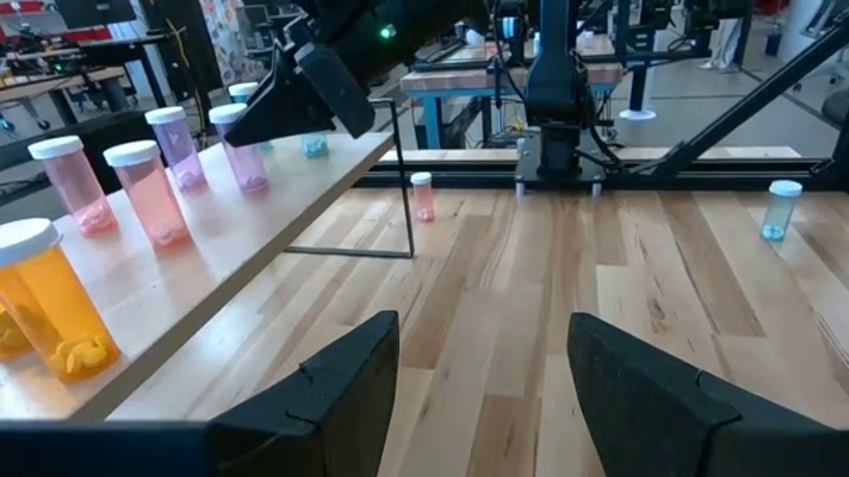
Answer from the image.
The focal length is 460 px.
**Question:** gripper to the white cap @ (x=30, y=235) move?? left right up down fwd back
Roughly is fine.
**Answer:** Left 16cm, up 1cm, forward 6cm.

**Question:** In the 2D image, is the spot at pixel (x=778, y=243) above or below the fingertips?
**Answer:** Above.

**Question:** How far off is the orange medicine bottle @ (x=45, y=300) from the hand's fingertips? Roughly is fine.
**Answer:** 18cm.

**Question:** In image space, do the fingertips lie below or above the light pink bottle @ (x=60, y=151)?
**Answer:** Below.

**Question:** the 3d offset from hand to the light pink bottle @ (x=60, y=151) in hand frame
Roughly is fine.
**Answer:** Left 25cm, up 2cm, forward 19cm.

